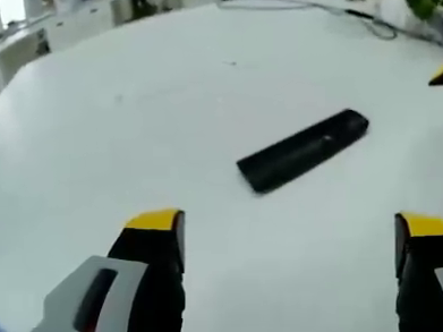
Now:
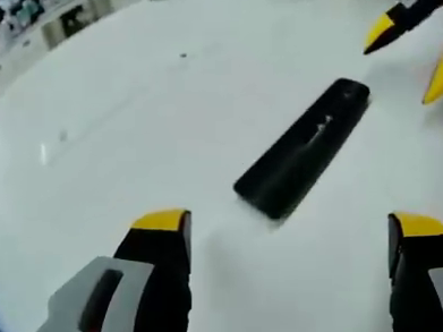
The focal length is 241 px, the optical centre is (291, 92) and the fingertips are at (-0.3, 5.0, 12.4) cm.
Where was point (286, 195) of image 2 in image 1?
[277, 177]
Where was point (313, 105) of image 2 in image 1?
[320, 123]
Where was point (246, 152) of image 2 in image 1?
[258, 144]
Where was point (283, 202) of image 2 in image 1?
[272, 181]
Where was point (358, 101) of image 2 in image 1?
[360, 129]
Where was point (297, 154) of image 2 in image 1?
[298, 153]
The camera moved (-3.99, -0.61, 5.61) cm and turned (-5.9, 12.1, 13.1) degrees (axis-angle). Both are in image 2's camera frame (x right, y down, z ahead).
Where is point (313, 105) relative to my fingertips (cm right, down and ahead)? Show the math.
Same point in image 1: (320, 123)
Lens distortion: small
Corrected for the turn = (320, 123) rotated by (5.9, -12.1, -13.1) degrees = (273, 97)
Shift in x = 273 - 313 = -40 px
Pixels from centre = 273 - 291 = -18 px
Depth = (focal length * move right - pixels from centre * move ahead) / shift = (241 * (-3.99) - (-18) * 5.61) / (-40) = (-961.59 - (-100.98)) / (-40) = -860.61 / (-40) = 21.5 cm
Right of the camera = (x - centre x) * depth / focal length = (313 - 291) * 21.5 / 241 = 2.0 cm
Down from the camera = (y - centre y) * depth / focal length = (105 - 92) * 21.5 / 241 = 1.2 cm
Offset = (right, down, depth) - fingertips = (2.0, 1.2, 21.5) - (-0.3, 5.0, 12.4) = (2.3, -3.8, 9.1) cm
If I closed now, would that point be between the fingertips? no
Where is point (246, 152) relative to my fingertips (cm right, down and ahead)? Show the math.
Same point in image 1: (258, 144)
Lens distortion: small
Corrected for the turn = (258, 144) rotated by (5.9, -12.1, -13.1) degrees = (216, 133)
Shift in x = 216 - 246 = -30 px
Pixels from centre = 216 - 291 = -75 px
Depth = (focal length * move right - pixels from centre * move ahead) / shift = (241 * (-3.99) - (-75) * 5.61) / (-30) = (-961.59 - (-420.75)) / (-30) = -540.84 / (-30) = 18.0 cm
Right of the camera ~ -3.5 cm
Down from the camera ~ 4.6 cm
Offset = (right, down, depth) - fingertips = (-3.5, 4.6, 18.0) - (-0.3, 5.0, 12.4) = (-3.2, -0.4, 5.6) cm
If I closed now, would that point be between the fingertips? no
